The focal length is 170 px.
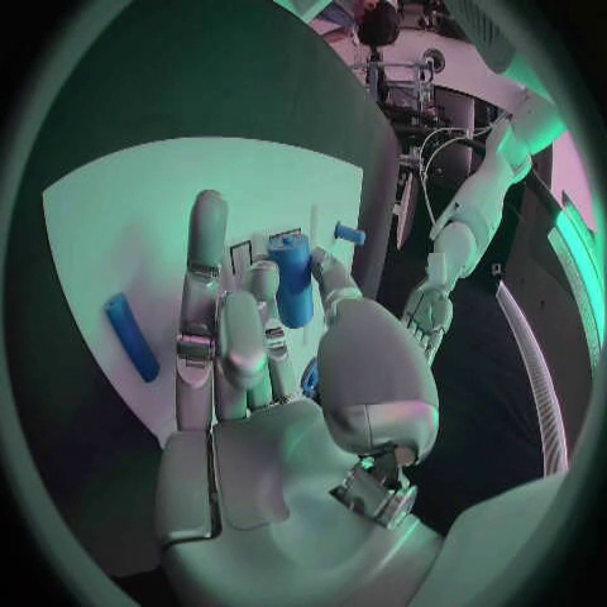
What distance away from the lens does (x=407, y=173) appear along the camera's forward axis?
114.3 cm

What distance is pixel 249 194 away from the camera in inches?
4.94

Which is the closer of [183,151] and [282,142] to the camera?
[183,151]

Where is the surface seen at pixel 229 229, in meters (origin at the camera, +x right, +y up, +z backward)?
(-0.055, 0.046, -0.122)

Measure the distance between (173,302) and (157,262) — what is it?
1.07 inches

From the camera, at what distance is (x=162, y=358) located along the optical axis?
0.104 meters

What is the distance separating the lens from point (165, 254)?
0.089 meters

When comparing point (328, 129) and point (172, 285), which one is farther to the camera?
point (328, 129)

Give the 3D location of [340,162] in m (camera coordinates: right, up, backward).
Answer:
(0.060, 0.162, -0.209)

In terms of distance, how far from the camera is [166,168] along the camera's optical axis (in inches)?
2.86

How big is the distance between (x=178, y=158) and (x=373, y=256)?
0.498 metres

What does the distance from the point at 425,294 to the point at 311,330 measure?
252 mm

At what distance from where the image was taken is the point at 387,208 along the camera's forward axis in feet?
1.557

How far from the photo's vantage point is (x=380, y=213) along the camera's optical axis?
16.50 inches

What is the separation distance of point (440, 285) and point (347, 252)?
19.3 centimetres

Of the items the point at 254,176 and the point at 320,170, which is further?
the point at 320,170

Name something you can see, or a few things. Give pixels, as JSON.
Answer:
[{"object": "white plate", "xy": [125, 215]}, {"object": "blue cylinder", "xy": [294, 282]}]

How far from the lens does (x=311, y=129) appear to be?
0.151 m
